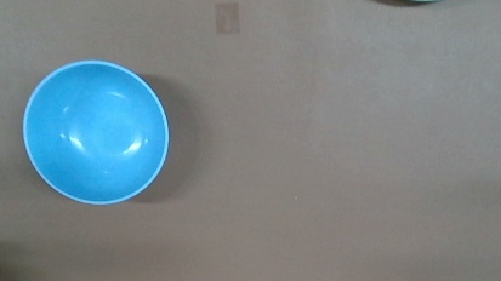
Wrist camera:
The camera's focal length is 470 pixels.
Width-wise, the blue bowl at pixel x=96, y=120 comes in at 13.4 centimetres.
